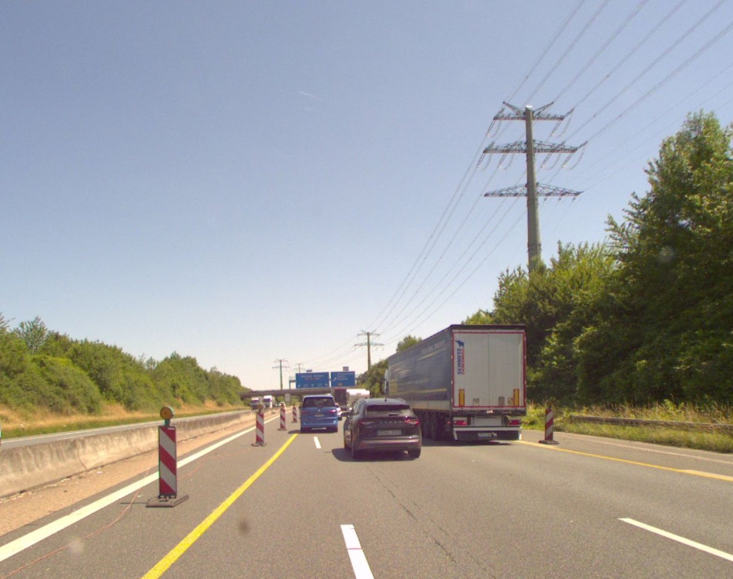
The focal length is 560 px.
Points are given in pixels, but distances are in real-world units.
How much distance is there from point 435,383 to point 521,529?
14853 mm

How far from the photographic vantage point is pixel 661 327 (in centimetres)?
2805

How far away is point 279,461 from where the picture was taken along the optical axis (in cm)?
1383

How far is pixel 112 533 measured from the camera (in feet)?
19.6

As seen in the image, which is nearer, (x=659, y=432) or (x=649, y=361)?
(x=659, y=432)

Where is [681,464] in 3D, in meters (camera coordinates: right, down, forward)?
(6.90, 3.84, 12.36)

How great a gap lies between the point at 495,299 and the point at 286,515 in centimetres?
5470

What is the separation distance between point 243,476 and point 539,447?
10.4 metres

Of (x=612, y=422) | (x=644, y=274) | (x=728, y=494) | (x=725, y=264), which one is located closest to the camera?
(x=728, y=494)

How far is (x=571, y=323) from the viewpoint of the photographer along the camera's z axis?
125ft

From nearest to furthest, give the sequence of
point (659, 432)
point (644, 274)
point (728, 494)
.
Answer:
point (728, 494), point (659, 432), point (644, 274)

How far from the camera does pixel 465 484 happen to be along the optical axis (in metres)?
9.60

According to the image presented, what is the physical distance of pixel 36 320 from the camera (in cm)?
7531

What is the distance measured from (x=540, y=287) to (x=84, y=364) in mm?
61495

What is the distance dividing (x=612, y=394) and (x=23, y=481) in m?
26.4

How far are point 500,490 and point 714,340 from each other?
62.9ft

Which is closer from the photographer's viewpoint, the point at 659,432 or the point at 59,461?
the point at 59,461

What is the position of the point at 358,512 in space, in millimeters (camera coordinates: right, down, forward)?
(-111, 2951, 7166)

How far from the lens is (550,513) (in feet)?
23.4

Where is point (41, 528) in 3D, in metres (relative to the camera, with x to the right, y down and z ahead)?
(-4.01, 2.86, 6.26)

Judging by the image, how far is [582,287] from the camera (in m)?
41.6

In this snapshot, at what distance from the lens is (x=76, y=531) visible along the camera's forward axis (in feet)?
19.9

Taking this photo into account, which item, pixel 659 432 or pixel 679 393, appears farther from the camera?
pixel 679 393
